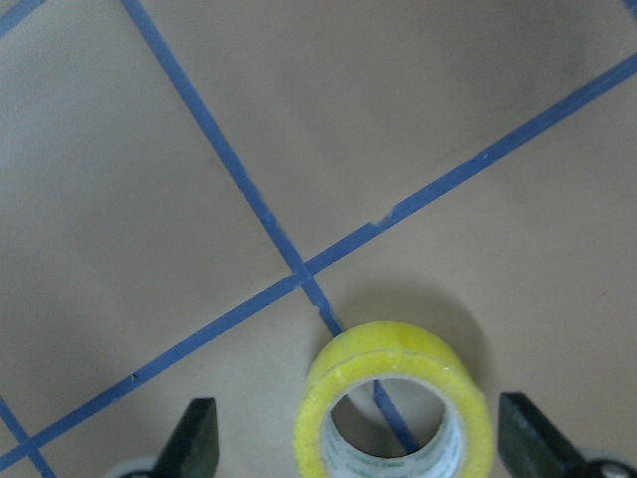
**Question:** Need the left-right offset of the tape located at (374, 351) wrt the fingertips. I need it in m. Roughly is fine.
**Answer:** Right: 0.02m

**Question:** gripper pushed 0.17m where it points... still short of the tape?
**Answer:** No

